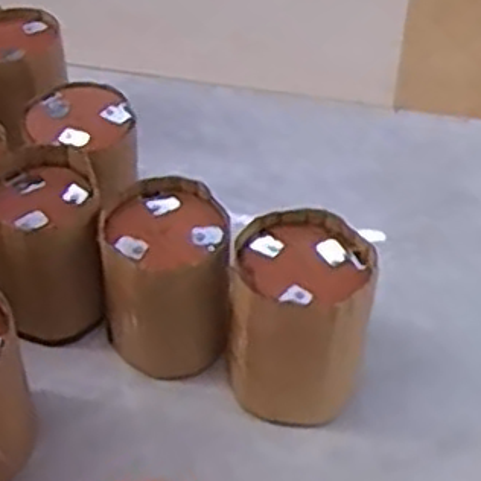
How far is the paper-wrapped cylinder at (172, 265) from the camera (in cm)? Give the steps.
Opposite edges: (168, 175), (167, 379)
True span ≈ 13.7 cm
Span in pixels = √((168 - 167)² + (379 - 175)²) = 204 px
Focal length ≈ 890 px
Depth = focal length · true span / span in pixels = 890 · 13.7 / 204 = 59.8 cm
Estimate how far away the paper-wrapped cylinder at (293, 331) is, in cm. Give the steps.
Opposite edges: (302, 207), (302, 427)
True span ≈ 13.9 cm
Span in pixels = 427 - 207 = 220 px
Depth = focal length · true span / span in pixels = 890 · 13.9 / 220 = 56.2 cm
